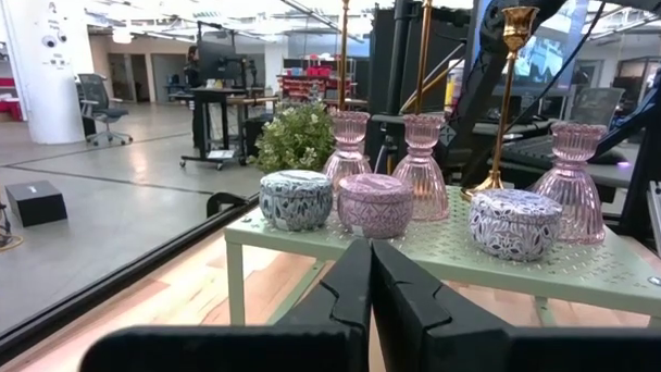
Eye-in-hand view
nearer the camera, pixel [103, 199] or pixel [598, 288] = pixel [598, 288]
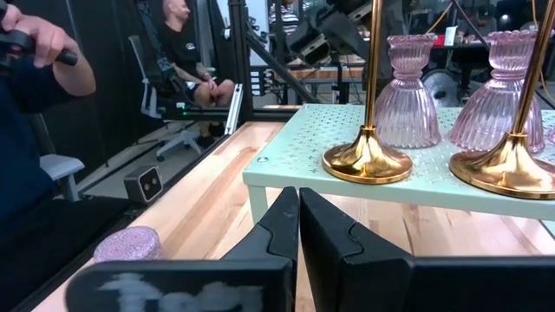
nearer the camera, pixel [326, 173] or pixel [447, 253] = pixel [326, 173]
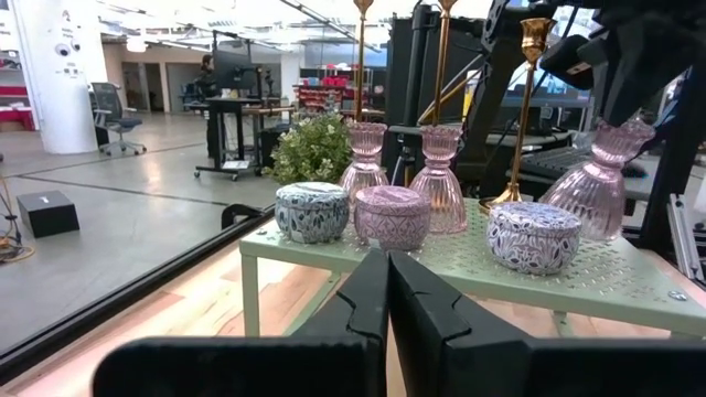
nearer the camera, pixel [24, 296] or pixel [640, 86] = pixel [640, 86]
